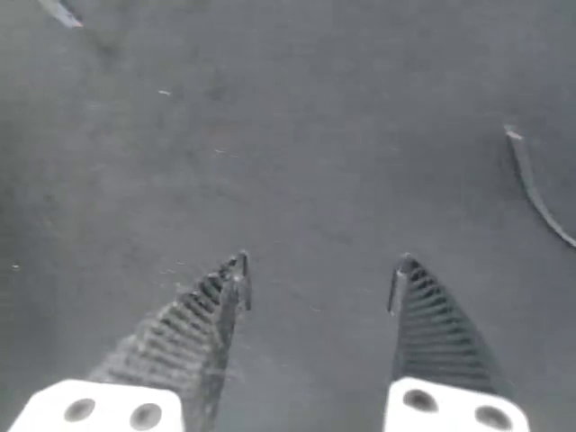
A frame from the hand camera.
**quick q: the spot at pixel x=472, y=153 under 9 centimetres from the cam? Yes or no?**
no

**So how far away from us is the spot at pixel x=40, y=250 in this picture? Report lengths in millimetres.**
226 millimetres

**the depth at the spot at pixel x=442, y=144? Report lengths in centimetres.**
20.8 centimetres

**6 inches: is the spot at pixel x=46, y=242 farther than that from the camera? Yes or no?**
yes

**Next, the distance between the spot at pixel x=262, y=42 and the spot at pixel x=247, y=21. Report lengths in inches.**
0.5 inches

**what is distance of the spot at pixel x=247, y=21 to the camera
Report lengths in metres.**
0.193 metres

